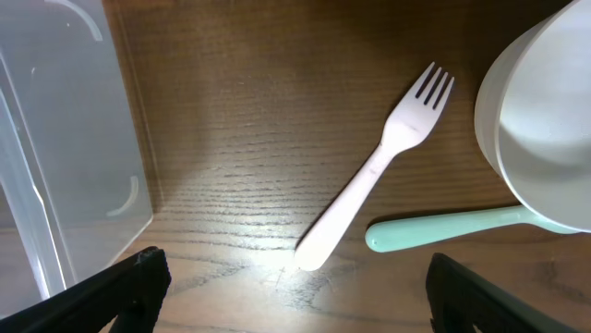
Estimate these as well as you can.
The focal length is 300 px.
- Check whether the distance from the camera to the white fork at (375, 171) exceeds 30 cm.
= no
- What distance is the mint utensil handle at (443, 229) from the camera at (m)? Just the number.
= 0.201
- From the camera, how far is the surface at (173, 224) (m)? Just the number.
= 0.221
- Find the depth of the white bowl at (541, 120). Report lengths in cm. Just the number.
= 18.1
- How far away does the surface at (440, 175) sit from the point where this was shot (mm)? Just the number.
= 196
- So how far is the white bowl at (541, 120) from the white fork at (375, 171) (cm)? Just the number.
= 10.4
